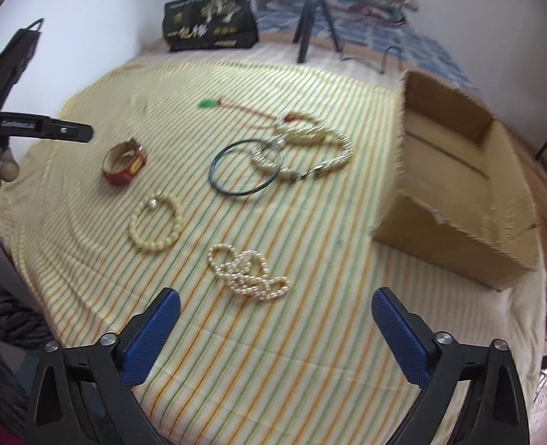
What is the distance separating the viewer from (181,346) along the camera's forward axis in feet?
0.465

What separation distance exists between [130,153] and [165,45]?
0.501 m

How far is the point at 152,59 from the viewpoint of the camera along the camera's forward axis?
42.3 cm

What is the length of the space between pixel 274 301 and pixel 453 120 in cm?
35.2

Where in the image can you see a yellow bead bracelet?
(153,228)

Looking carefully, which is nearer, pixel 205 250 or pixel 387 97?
pixel 205 250

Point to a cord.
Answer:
(206, 103)

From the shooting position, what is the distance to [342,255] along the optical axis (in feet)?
0.575

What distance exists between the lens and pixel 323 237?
18.3 cm

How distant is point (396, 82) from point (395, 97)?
79mm

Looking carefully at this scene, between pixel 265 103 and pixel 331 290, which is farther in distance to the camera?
pixel 265 103

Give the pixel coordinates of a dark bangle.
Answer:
[244,169]

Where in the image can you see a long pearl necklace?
[311, 140]

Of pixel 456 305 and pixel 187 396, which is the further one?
pixel 456 305

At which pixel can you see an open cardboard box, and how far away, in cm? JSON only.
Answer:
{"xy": [451, 181], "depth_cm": 20.8}

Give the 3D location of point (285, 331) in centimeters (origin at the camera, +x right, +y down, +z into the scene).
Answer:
(0.8, 7.5, 14.8)

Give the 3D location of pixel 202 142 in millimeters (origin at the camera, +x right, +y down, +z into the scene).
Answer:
(-79, -89, 242)

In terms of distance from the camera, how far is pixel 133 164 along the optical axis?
213mm

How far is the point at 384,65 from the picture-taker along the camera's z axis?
383 mm

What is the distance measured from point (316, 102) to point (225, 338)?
290 mm

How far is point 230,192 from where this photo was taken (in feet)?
0.666

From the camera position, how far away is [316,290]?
0.532 feet
